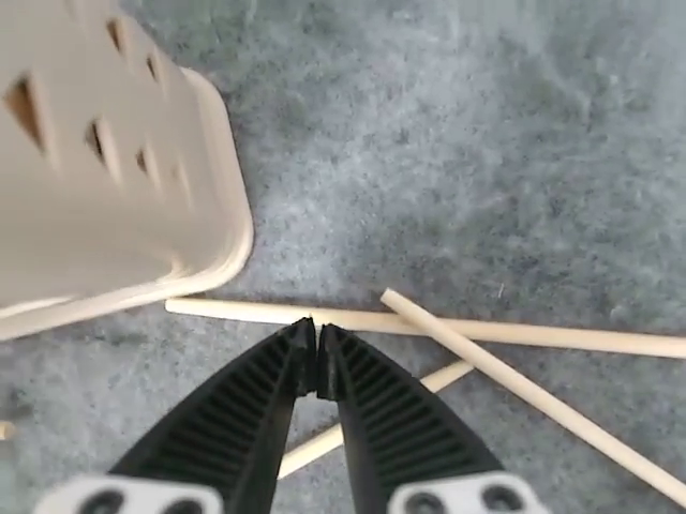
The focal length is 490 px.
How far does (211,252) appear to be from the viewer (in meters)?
0.15

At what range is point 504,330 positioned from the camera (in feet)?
0.47

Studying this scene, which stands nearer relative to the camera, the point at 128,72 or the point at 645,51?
the point at 128,72

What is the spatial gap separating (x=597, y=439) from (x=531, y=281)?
48 millimetres

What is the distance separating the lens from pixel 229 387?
0.10 m

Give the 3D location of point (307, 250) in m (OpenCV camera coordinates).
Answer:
(-0.010, 0.000, 0.157)

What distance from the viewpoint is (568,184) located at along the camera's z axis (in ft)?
0.48

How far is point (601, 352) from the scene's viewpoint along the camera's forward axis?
143 millimetres

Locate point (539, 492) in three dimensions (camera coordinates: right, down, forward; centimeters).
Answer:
(5.9, 7.1, 14.3)

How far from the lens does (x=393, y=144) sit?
0.507 ft

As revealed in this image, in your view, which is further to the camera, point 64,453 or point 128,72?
point 64,453

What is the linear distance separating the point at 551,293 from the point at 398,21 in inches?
3.79

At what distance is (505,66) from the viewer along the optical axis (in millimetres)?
150

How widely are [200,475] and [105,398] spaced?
9.7 centimetres

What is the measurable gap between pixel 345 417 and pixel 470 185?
8.3cm

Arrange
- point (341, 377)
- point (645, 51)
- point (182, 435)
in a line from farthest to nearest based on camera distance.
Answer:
point (645, 51) → point (341, 377) → point (182, 435)

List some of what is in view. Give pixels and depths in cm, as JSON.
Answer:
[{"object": "loose chopstick", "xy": [482, 330], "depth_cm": 14.4}]

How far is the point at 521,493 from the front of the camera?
0.07m
